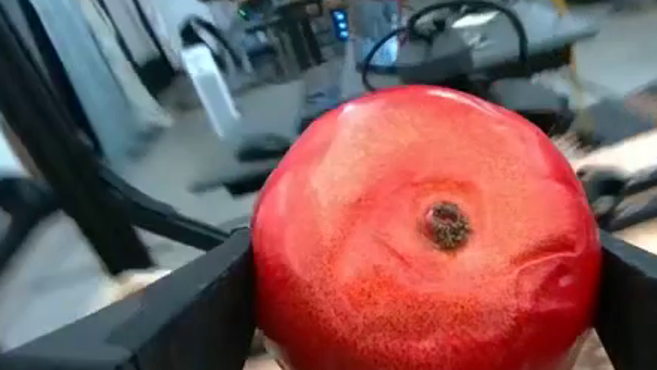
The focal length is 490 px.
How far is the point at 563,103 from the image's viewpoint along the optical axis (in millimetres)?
325

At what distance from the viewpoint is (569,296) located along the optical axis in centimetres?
8.4

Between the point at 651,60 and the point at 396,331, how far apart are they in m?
3.651

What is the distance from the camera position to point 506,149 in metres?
0.093

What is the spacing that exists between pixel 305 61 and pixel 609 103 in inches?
85.85

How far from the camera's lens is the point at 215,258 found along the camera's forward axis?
91 millimetres

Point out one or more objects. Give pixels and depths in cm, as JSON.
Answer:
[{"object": "apple", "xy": [427, 252], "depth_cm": 8.6}]

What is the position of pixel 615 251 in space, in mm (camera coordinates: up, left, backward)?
(-13, -55, -88)

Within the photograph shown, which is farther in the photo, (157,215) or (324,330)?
(157,215)

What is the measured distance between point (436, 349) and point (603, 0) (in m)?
5.449

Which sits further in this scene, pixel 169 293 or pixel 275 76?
pixel 275 76

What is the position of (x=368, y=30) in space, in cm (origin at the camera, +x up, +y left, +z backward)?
(29.6, -7.7, -91.2)

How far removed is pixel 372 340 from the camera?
0.084 meters

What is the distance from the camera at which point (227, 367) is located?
0.089 meters

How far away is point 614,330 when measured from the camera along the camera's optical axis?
88mm

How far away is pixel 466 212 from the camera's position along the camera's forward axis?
0.286 ft

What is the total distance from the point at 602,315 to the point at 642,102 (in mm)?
3001

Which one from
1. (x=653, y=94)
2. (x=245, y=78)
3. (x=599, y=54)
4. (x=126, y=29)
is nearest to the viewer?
(x=653, y=94)
